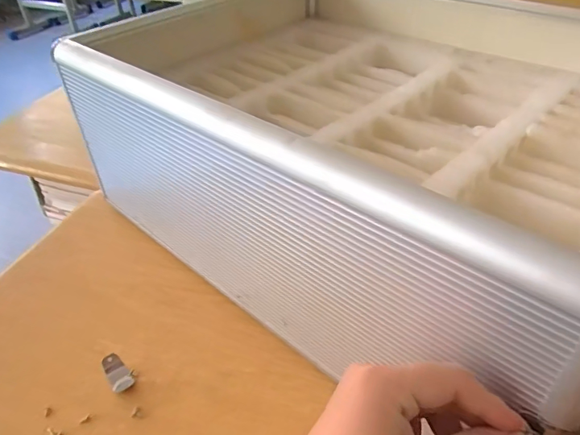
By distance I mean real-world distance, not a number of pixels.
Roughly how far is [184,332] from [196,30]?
1.164 feet

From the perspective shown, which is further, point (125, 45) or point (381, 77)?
point (381, 77)

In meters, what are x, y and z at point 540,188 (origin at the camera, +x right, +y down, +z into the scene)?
(0.190, -0.022, 0.359)

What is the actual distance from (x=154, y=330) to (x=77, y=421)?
0.09 m

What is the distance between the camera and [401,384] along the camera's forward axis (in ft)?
0.71

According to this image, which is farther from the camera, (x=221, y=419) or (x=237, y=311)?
(x=237, y=311)

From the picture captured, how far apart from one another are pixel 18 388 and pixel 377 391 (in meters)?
0.31

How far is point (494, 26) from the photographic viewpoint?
636 millimetres

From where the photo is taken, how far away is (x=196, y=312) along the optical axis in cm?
42.9

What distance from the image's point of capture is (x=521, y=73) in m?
0.50

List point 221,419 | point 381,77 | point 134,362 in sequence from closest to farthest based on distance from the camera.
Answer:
point 221,419 → point 134,362 → point 381,77

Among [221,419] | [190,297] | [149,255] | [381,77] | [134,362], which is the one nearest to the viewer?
[221,419]

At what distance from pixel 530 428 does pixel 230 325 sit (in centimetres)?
25.3

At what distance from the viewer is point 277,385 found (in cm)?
37.5

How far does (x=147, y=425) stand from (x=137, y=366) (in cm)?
5.4

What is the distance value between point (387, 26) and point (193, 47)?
0.885ft

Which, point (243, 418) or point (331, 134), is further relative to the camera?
point (331, 134)

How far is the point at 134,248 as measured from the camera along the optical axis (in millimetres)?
500

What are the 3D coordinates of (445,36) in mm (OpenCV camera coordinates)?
(214, -250, 652)

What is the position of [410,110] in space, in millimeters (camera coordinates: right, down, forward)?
(120, -107, 471)

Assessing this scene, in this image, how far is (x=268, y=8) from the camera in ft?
2.03

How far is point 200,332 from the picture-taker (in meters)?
0.41

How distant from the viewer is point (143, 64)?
0.51 m
